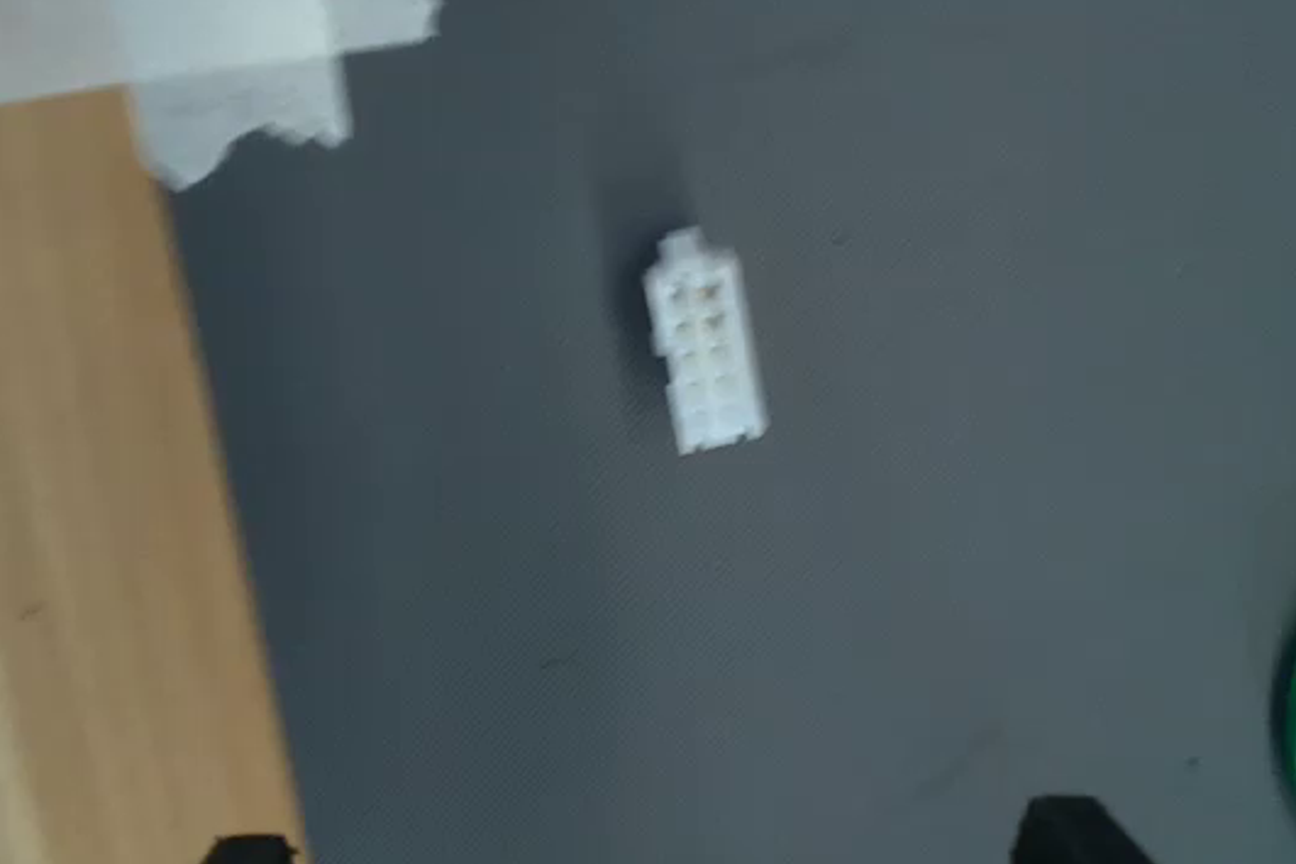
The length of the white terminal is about 33 millimetres.
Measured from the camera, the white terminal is 207 millimetres away.
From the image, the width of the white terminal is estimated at 14 millimetres.
